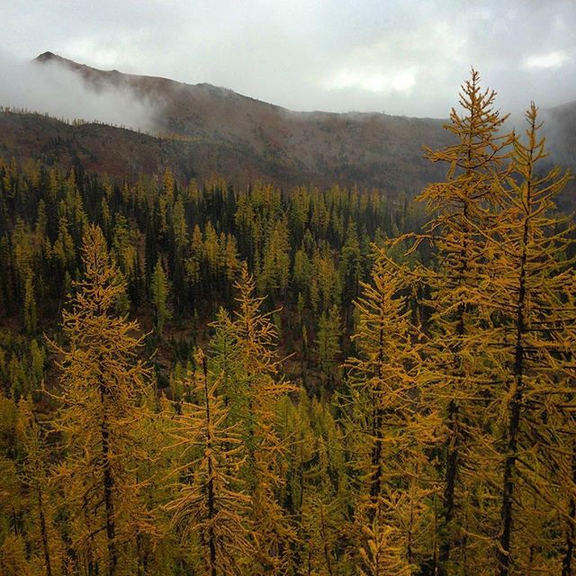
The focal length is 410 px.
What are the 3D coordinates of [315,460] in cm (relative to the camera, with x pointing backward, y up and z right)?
(-5200, -2200, 350)

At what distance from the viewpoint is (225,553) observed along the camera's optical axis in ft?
35.8

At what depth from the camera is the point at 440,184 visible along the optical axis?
972cm

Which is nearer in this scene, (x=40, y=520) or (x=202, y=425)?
(x=202, y=425)

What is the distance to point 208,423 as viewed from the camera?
10320 mm

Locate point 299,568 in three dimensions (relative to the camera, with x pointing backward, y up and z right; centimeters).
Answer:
(-2372, -1632, 65)

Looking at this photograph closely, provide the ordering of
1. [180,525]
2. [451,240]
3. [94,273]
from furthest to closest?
1. [94,273]
2. [180,525]
3. [451,240]

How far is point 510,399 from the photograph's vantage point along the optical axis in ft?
22.8

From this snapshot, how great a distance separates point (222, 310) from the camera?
17547mm

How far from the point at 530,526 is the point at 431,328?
5.66 m

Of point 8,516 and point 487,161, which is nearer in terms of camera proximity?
point 487,161

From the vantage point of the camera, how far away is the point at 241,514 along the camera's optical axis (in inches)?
682

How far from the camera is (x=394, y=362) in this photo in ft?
38.0

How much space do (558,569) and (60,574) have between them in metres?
28.9

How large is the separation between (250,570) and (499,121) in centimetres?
1754

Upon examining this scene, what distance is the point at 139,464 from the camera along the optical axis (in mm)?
22484

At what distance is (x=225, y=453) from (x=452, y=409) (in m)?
5.66

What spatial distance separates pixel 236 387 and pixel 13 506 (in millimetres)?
39138

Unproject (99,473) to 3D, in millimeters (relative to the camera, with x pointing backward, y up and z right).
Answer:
(-13867, -6325, -6417)

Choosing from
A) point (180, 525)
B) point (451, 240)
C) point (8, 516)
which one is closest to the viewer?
point (451, 240)

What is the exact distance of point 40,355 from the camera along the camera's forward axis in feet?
239

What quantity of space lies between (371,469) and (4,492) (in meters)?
38.9
